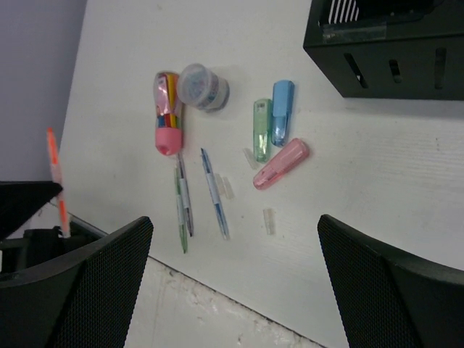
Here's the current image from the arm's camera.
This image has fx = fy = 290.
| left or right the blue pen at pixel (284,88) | right |
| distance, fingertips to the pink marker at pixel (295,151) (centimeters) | 22 |
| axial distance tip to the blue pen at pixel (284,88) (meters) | 0.24 |
